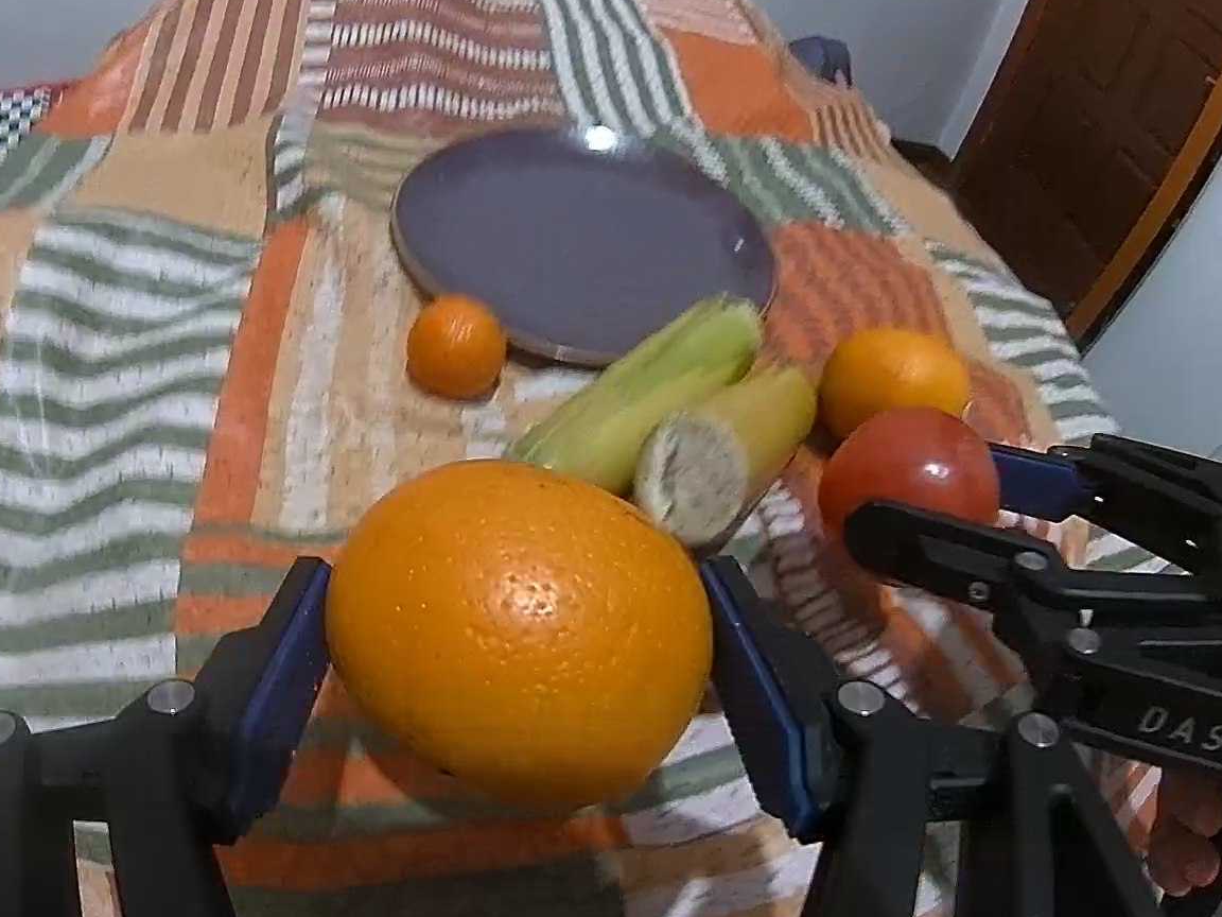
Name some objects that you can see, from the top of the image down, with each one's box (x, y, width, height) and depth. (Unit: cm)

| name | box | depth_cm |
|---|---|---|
| gray round plate | [390, 127, 385, 239] | 32.1 |
| corn cob | [507, 295, 254, 200] | 19.8 |
| corn cob | [634, 364, 182, 184] | 16.5 |

